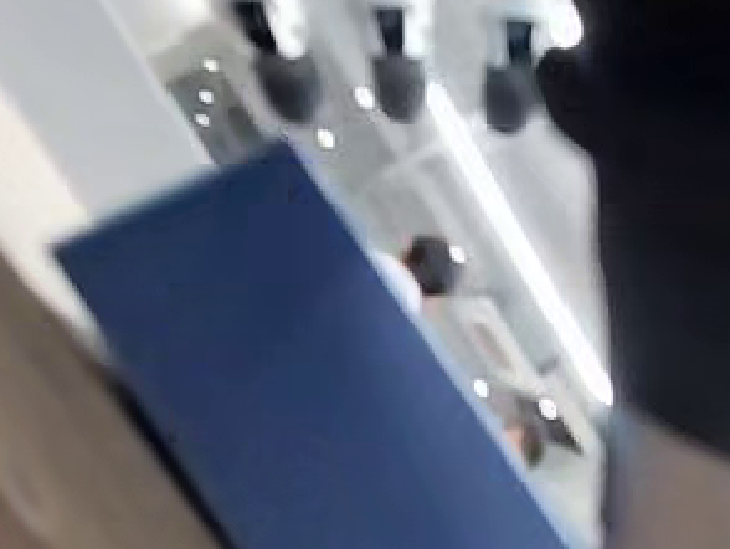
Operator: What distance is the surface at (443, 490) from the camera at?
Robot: around 3.6 in
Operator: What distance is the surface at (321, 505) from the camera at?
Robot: around 3.7 in
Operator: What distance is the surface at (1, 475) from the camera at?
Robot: around 3.7 in
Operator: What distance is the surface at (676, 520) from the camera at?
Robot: around 2.7 in
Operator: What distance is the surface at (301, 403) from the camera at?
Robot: around 4.0 in
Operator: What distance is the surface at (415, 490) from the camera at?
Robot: around 3.6 in
